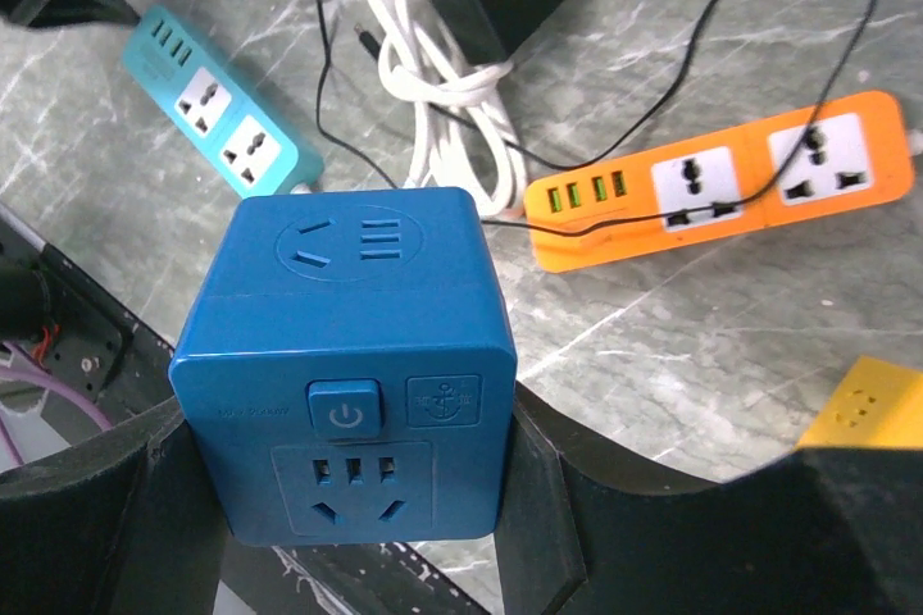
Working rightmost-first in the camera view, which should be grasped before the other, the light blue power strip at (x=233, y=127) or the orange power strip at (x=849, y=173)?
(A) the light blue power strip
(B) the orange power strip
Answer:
(B)
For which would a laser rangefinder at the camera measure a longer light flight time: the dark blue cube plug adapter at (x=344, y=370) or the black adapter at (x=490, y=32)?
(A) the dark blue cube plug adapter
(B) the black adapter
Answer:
(B)
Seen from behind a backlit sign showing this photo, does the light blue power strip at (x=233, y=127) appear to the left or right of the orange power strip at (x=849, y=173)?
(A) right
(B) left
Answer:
(A)
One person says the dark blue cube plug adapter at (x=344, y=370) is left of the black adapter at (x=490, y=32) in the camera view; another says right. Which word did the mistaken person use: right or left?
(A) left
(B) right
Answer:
(B)
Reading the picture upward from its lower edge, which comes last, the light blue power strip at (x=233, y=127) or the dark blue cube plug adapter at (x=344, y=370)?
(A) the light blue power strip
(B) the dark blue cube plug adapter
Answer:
(A)
